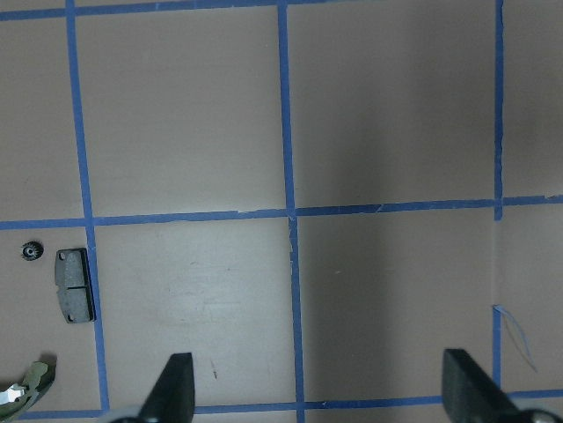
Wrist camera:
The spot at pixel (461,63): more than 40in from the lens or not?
Nope.

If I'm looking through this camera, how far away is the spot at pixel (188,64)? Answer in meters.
Approx. 0.467m.

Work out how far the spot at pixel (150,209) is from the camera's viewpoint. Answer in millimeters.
Approx. 483mm.

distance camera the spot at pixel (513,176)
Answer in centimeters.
Approx. 47.7cm.

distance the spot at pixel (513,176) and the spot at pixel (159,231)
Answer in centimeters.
Approx. 42.2cm.

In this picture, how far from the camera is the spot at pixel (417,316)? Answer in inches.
Approx. 19.5in.

